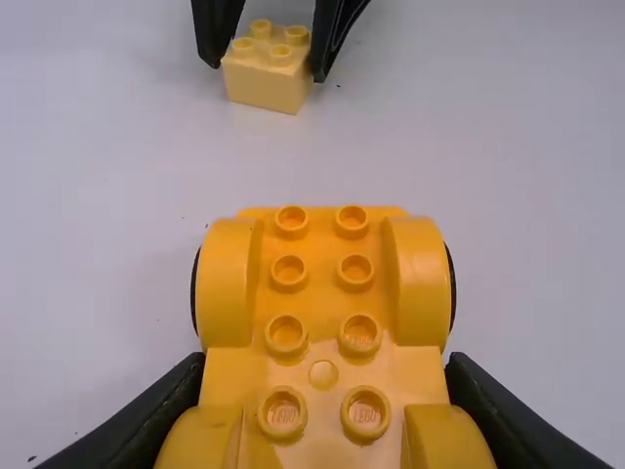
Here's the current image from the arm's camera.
For a 8.3 centimeters opening, is the yellow block at (268, 75) narrow enough? Return a boolean.
true
Depth reading at the yellow block at (268, 75)?
about 15.2 centimeters
